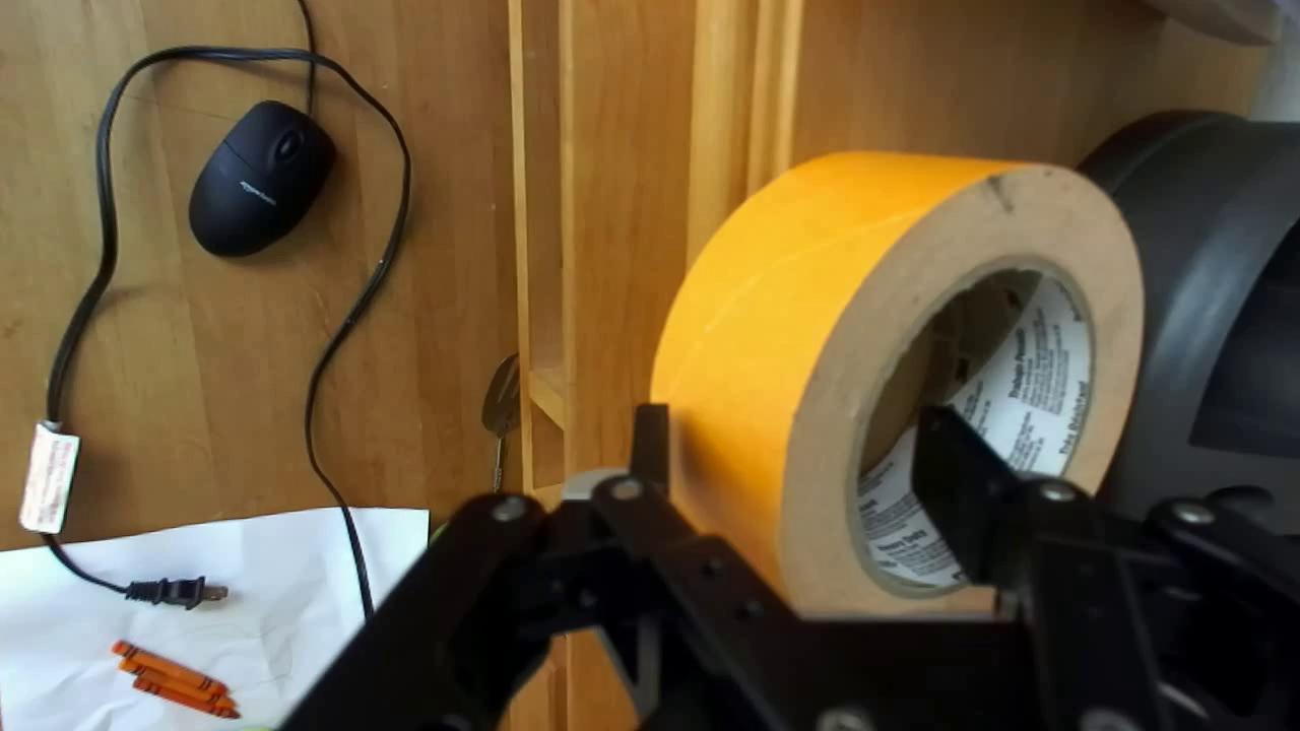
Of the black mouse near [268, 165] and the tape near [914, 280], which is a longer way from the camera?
The black mouse
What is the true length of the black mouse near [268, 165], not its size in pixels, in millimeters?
About 107mm
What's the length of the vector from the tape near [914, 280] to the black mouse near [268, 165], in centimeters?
About 45.2cm
